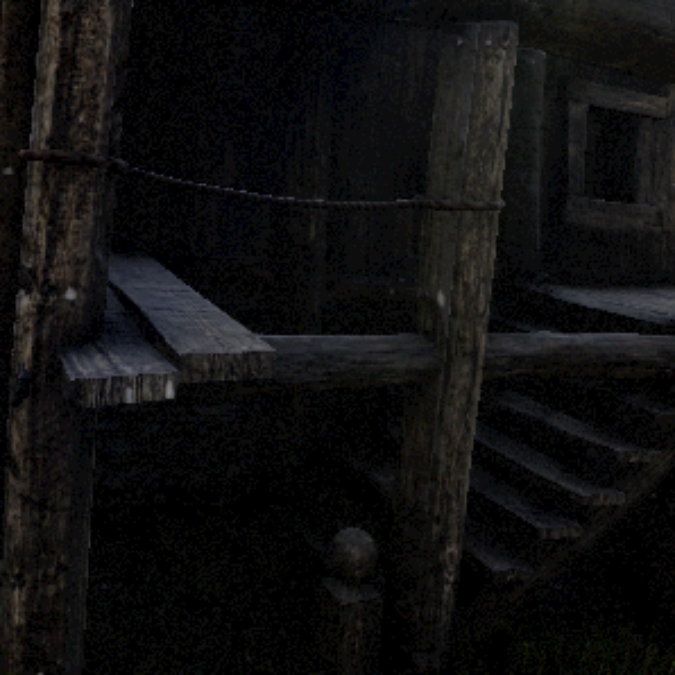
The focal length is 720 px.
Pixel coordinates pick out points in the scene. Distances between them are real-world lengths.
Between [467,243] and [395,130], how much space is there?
2625 millimetres

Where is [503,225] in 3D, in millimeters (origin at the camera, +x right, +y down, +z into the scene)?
(1553, -1111, 7312)

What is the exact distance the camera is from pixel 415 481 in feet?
14.7

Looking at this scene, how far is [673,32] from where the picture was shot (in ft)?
15.7

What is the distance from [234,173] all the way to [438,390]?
2589 millimetres

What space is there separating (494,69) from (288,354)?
197 cm

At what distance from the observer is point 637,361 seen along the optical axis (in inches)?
202

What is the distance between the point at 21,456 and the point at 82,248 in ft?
3.37

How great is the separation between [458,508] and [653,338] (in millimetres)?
1871

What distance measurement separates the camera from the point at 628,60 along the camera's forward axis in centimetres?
483

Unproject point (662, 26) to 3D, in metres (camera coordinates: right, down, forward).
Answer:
(1.96, -1.94, 4.72)

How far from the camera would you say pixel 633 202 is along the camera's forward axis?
26.8ft

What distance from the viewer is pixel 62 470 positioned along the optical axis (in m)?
3.33

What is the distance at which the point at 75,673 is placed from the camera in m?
3.63

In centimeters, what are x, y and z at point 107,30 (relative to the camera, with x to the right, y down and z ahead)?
(-104, -139, 306)

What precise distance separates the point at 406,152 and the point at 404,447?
3.14 metres

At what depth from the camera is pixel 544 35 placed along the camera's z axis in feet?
14.5

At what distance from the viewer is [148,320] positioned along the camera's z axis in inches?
141
